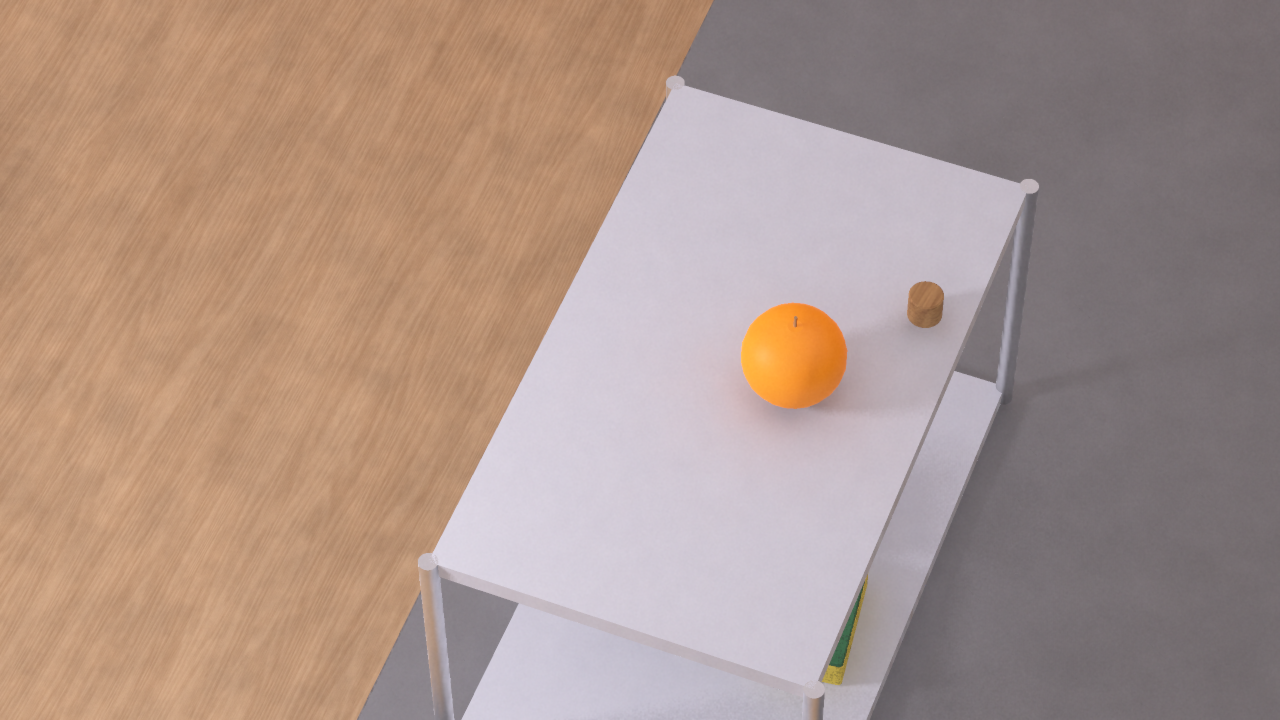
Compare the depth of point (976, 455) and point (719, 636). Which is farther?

Point (976, 455)

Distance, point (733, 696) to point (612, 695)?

9 cm

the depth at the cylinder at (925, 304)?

263 cm

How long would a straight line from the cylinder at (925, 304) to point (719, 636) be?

32 cm

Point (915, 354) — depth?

264 cm

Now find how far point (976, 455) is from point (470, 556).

55 cm

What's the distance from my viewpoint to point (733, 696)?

276 cm

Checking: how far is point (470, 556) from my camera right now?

253 cm

